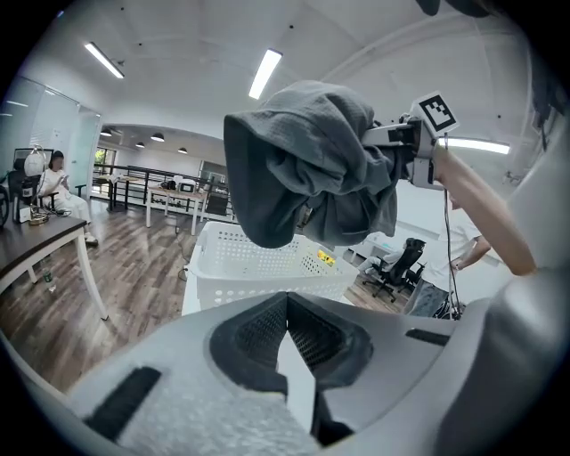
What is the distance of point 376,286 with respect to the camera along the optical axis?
221.6cm

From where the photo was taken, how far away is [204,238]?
0.250 meters

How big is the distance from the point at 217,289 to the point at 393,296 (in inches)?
114.53

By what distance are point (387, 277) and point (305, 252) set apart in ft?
7.900

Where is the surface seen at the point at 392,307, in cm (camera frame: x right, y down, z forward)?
(173.1, 130.1, 164.0)

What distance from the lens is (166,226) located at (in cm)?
209.7

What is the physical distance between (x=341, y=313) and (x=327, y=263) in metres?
0.337

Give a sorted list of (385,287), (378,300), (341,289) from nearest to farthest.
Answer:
1. (341,289)
2. (378,300)
3. (385,287)

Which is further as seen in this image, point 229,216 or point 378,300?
point 229,216

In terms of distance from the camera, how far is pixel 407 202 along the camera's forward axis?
2.798 m

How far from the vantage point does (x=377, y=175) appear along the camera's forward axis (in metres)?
0.155

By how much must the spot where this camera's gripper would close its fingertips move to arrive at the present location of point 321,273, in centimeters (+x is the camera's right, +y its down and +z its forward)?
(10.3, 9.0, 28.6)

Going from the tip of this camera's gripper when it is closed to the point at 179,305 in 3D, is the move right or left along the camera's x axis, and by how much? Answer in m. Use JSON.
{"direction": "left", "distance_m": 0.930}

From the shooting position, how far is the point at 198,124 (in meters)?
2.558

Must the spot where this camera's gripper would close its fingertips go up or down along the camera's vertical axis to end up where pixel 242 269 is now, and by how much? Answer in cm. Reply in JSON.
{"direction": "down", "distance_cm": 8.5}

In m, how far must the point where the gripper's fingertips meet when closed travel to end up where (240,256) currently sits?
0.334

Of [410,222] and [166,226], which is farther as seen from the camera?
[410,222]

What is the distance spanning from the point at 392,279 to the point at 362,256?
68.56 inches

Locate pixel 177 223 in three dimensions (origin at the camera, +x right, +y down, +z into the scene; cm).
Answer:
(-227.8, -7.6, 240.2)

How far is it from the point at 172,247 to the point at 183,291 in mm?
951

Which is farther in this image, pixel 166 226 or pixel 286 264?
pixel 166 226

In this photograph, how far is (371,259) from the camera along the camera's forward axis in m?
2.173

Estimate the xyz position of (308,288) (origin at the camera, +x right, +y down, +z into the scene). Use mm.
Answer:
(41, 108, 225)

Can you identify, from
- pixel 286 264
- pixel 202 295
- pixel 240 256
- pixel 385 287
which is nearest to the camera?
pixel 202 295

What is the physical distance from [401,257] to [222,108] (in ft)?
16.993

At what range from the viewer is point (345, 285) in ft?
0.911

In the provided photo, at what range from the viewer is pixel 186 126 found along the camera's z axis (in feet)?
8.069
